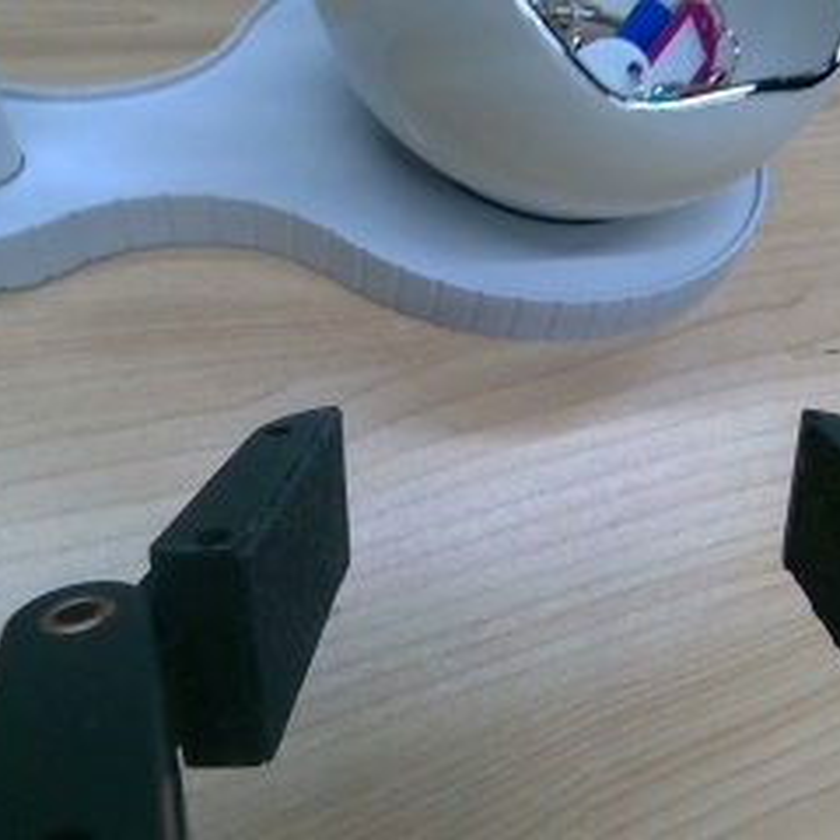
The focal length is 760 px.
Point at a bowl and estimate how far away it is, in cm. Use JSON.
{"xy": [579, 120], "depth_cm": 15.0}
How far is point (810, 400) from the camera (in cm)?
21.0
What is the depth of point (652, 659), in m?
0.161
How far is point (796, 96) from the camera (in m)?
0.162
